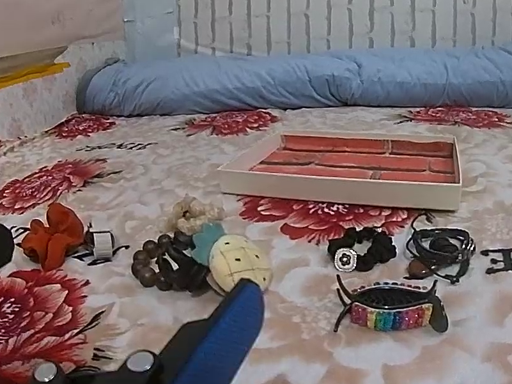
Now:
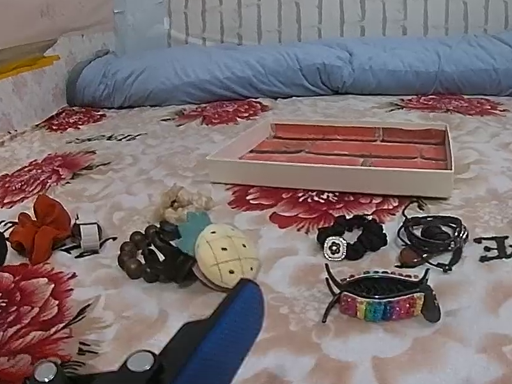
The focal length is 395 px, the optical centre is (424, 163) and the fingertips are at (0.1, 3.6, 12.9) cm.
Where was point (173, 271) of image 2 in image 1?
[187, 280]
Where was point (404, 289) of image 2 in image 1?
[413, 299]
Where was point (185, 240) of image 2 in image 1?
[200, 250]
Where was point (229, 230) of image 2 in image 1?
[242, 241]
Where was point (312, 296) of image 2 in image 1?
[323, 306]
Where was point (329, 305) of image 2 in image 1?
[340, 315]
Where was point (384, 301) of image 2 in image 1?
[393, 312]
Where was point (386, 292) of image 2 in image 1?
[395, 303]
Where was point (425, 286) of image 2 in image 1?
[433, 297]
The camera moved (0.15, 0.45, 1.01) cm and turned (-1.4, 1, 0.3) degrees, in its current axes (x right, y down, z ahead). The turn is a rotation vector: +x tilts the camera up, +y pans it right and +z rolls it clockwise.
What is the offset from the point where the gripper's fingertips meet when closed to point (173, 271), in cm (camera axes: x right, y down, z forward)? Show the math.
In image 1: (187, 280)
Lens distortion: too large to triangulate
Depth by eye ≈ 26.9 cm
Right of the camera ≈ -20.7 cm
Down from the camera ≈ 8.9 cm
Offset = (right, down, depth) − fingertips = (-20.7, 8.9, 26.9) − (0.1, 3.6, 12.9) = (-20.8, 5.3, 14.0) cm
Between the fingers? no
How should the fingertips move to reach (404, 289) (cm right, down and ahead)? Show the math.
In image 1: (413, 299)
Lens distortion: small
With the camera's turn undone = (413, 299) rotated by (1.4, -1, -0.3) degrees = (407, 288)
Shift in x = 407 − 404 = 3 px, too small to triangulate
Depth by eye ≈ 27.1 cm
Right of the camera ≈ -1.4 cm
Down from the camera ≈ 9.0 cm
Offset = (right, down, depth) − fingertips = (-1.4, 9.0, 27.1) − (0.1, 3.6, 12.9) = (-1.5, 5.4, 14.2) cm
Between the fingers? no
